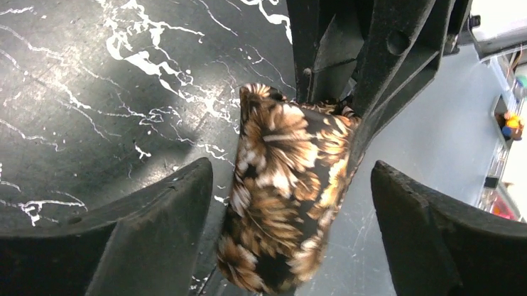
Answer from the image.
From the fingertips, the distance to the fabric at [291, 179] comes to 0.051 m.
